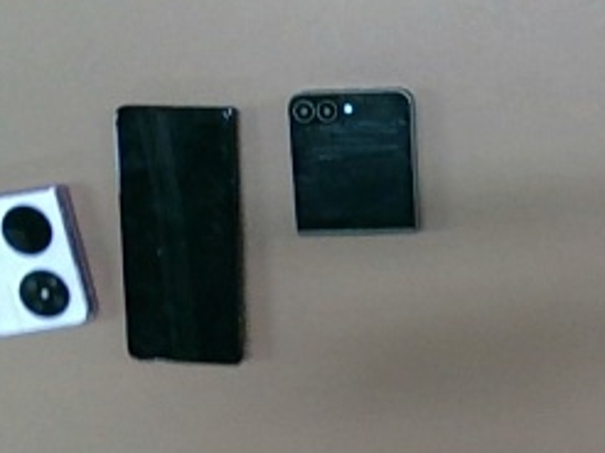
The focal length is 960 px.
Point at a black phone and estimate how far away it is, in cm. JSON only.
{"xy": [352, 136], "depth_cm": 55.2}
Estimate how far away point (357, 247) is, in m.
0.573
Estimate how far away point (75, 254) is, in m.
0.571
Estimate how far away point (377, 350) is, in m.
0.589
